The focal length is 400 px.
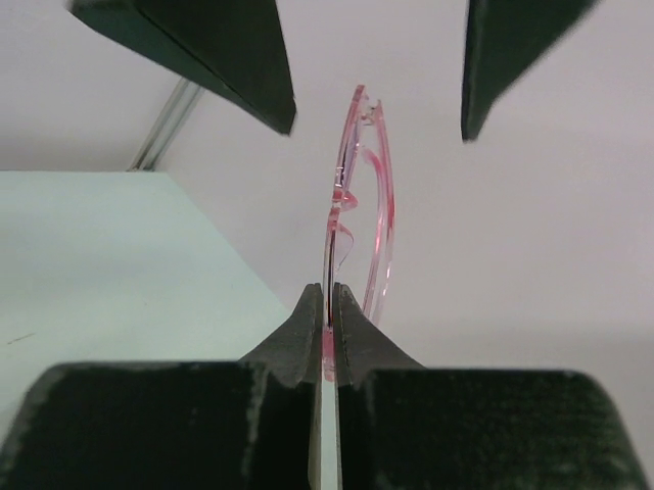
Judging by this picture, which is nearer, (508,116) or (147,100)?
(508,116)

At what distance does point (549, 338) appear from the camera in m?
0.565

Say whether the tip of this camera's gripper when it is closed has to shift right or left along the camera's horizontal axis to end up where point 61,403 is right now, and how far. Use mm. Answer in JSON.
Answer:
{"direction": "left", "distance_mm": 21}

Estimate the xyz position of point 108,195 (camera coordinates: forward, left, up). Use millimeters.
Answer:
(620, 348, 81)

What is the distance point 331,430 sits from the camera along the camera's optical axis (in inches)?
22.87

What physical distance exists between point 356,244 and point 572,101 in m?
0.363

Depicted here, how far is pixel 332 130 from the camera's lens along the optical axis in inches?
24.84

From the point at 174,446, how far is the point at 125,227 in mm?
639

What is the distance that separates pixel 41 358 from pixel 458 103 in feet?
1.907

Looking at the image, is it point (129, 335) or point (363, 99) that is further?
point (363, 99)

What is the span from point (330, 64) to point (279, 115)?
1.692 feet

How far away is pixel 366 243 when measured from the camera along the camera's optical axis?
0.667 m

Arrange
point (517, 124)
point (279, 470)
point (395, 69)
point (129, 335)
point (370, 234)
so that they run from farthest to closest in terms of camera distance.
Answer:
point (370, 234), point (395, 69), point (517, 124), point (129, 335), point (279, 470)

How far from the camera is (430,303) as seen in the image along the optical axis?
621 mm

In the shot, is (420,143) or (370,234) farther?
(370,234)

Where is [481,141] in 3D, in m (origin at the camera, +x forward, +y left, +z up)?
(0.552, -0.209, 0.147)

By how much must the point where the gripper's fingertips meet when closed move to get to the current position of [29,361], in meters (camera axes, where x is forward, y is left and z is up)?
(0.232, 0.291, -0.094)

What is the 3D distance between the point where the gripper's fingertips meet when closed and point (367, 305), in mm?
527

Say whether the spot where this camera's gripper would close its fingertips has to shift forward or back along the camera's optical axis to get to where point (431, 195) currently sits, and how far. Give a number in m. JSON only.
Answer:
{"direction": "forward", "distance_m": 0.442}

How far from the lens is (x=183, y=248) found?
2.131 ft

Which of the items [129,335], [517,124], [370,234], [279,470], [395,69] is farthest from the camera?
[370,234]

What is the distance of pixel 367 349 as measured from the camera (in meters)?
0.086

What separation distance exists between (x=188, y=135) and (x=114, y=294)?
0.354 metres

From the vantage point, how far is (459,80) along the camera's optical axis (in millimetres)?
549

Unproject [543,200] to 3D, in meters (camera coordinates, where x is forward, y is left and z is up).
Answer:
(0.537, -0.286, 0.063)

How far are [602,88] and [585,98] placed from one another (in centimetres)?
2.0

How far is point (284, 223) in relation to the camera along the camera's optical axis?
691mm
